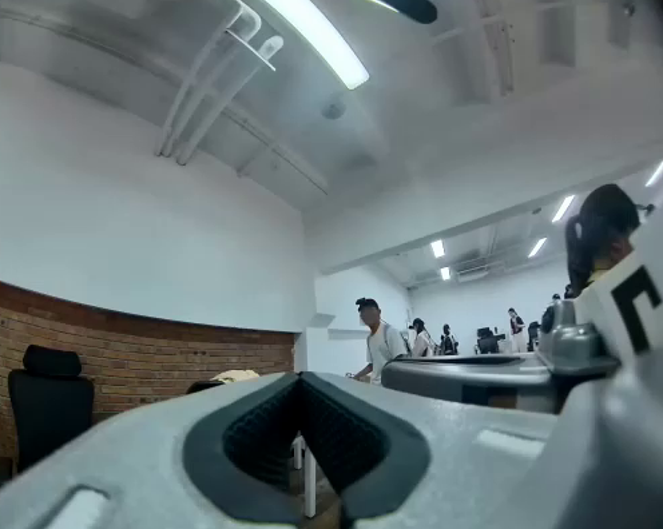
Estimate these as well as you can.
pixel x=294, y=262 distance to camera = 2.5 m
depth margin pixel x=298, y=351 over pixel x=214, y=369 = 0.8 m
pixel x=166, y=147 vs pixel x=161, y=390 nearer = pixel x=161, y=390
pixel x=186, y=249 camera depth = 1.3 m
pixel x=201, y=378 camera range = 1.2 m
estimated 3D distance, pixel x=186, y=249 to pixel x=166, y=147 = 0.9 m
measured distance pixel x=161, y=390 to pixel x=298, y=351 = 1.4 m
distance pixel x=294, y=262 to pixel x=201, y=378 = 1.6 m
